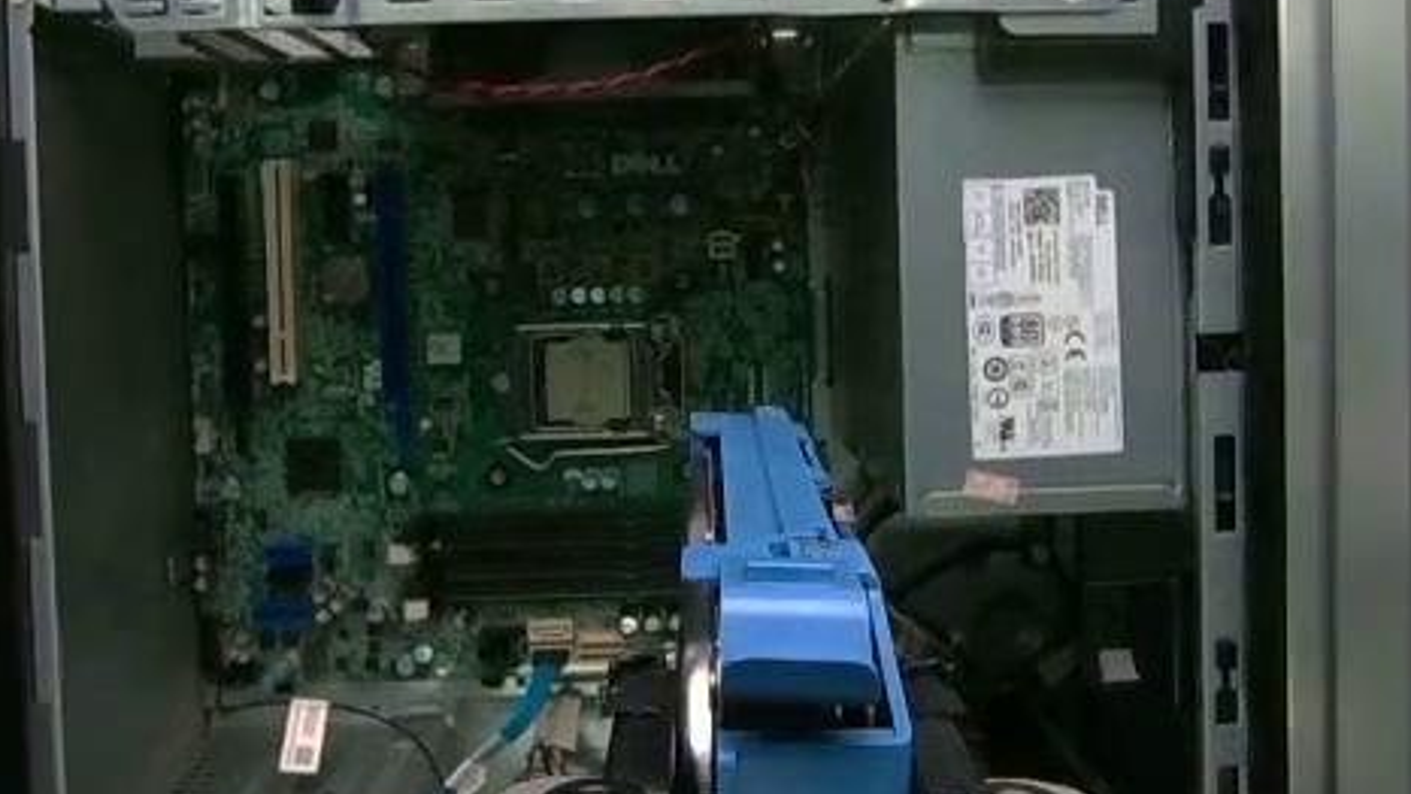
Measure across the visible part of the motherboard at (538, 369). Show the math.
Physical span: about 24.5 cm
Edges: (191, 380), (812, 362)
Span in pixels = sqrt((812 - 191)^2 + (380 - 362)^2) = 621 px
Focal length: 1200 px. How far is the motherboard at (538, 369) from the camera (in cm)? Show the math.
Distance from the camera = focal length * physical span / span in pixels = 1200 * 24.5 / 621 = 47.3 cm
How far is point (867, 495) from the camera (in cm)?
48.0
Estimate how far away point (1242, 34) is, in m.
0.322
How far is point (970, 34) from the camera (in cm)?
33.1
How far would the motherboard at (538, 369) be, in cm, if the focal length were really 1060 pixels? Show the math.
Distance from the camera = focal length * physical span / span in pixels = 1060 * 24.5 / 621 = 41.8 cm
